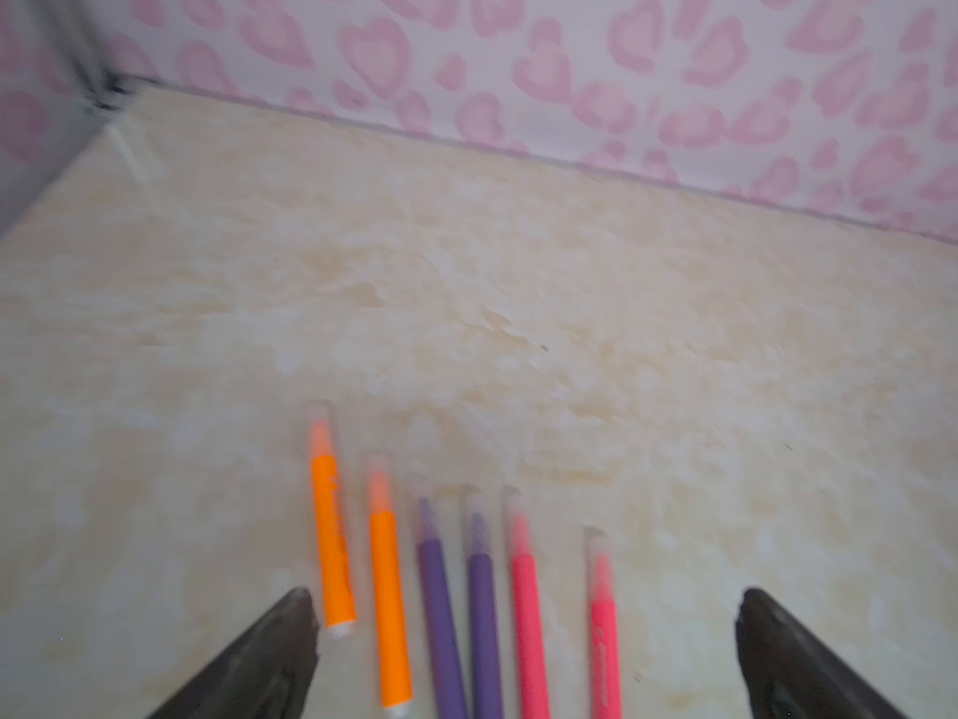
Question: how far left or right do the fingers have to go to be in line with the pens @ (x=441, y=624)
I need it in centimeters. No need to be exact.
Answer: I'd say 5 cm to the left.

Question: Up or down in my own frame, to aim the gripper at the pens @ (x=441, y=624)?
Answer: It's down.

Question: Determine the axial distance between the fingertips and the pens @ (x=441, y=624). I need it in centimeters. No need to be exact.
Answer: The pens @ (x=441, y=624) is 10 cm ahead.

